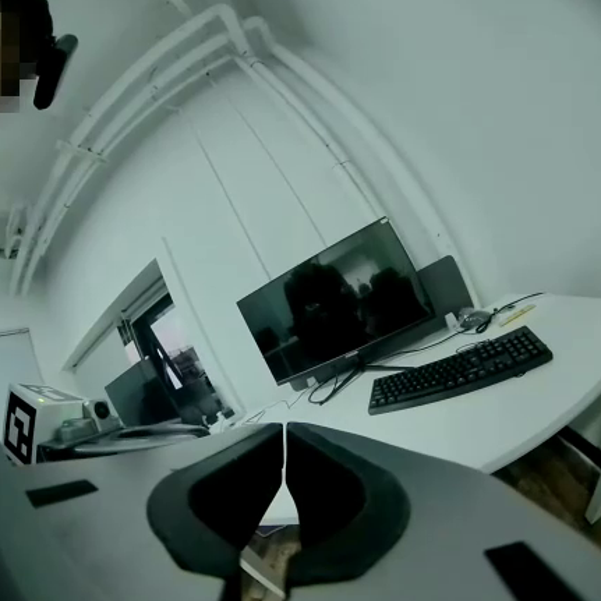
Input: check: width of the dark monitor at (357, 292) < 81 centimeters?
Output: Yes
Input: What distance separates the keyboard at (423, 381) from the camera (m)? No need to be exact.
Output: Approximately 0.46 meters
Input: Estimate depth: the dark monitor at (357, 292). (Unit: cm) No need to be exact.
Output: Approximately 68 centimeters
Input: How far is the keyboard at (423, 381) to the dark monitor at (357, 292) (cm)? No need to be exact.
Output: Approximately 35 centimeters
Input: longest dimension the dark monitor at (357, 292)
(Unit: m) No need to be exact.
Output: Approximately 0.62 meters
